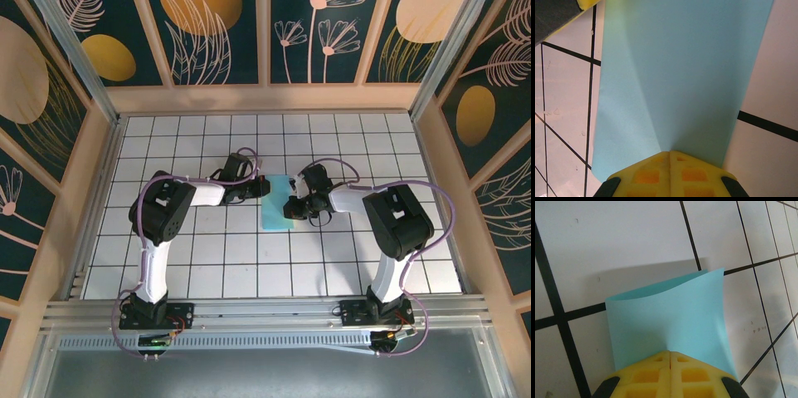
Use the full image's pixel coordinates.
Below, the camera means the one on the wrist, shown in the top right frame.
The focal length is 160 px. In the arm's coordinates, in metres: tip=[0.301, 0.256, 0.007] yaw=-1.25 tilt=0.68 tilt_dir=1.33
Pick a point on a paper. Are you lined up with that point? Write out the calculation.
Paper: at (679, 74)
Spot straight below the gripper: (671, 158)
Gap right in the picture ≈ 0.007 m
Gap up in the picture ≈ 0.048 m
Picture right, in the arm's axes = (cos(yaw), sin(yaw)) = (cos(-1.25), sin(-1.25)) = (0.315, -0.949)
Picture up, in the arm's axes = (-sin(yaw), cos(yaw)) = (0.949, 0.315)
Move = gap right × picture right + gap up × picture up = 0.007 × (0.315, -0.949) + 0.048 × (0.949, 0.315) = (0.048, 0.008) m
Target = tip + move = (0.301, 0.256) + (0.048, 0.008) = (0.349, 0.264) m
Distance to move = √(0.048² + 0.008²) = 0.049 m
Lined up (within 0.02 m)? 0.049 ≥ 0.02, so no
